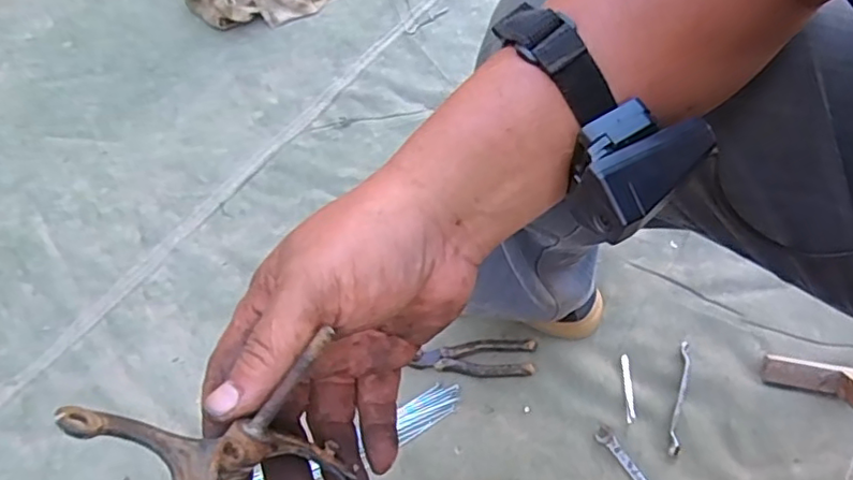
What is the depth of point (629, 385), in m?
0.766
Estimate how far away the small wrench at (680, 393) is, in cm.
75.8
